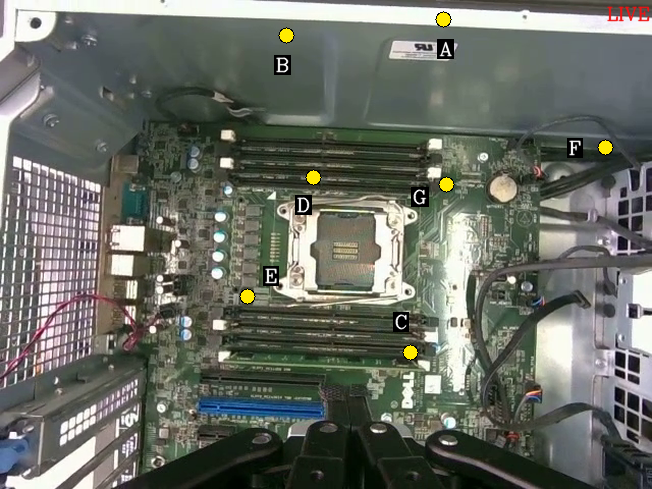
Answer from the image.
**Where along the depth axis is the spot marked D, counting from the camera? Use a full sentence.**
Relative to the camera, the spot marked D sits at a depth of 11.9in.

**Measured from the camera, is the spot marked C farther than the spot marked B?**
Yes

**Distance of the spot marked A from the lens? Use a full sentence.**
In this image, the depth of the spot marked A is roughly 6.0in.

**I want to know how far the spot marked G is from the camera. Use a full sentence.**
The picture puts the spot marked G at a depth of 11.9in.

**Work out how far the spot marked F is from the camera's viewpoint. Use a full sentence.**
In this image, the depth of the spot marked F is roughly 12.2in.

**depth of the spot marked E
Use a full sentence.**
In this image, the depth of the spot marked E is roughly 11.8in.

